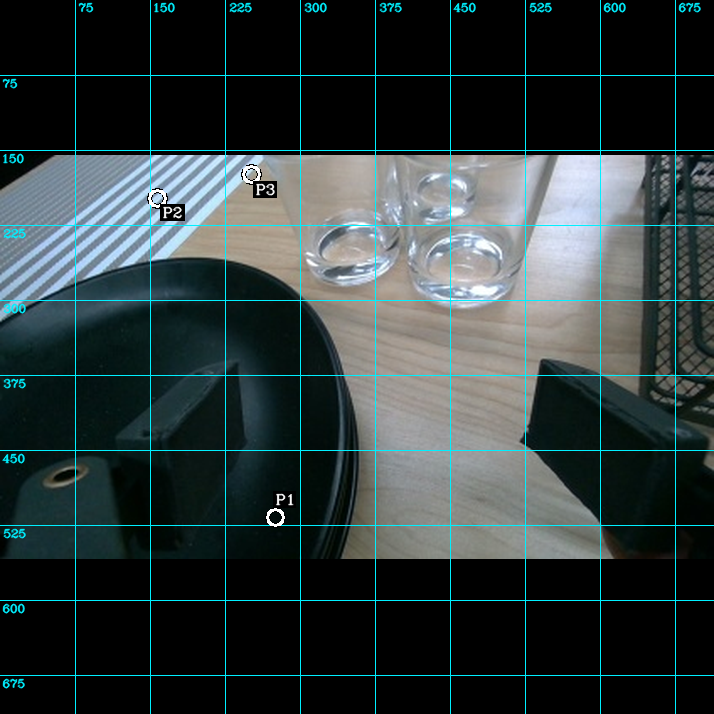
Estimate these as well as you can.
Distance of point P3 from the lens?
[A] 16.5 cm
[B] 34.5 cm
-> [B] 34.5 cm
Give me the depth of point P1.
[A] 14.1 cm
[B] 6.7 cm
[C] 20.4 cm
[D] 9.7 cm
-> [A] 14.1 cm
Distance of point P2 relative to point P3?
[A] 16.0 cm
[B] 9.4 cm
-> [B] 9.4 cm
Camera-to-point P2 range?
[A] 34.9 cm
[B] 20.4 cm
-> [A] 34.9 cm
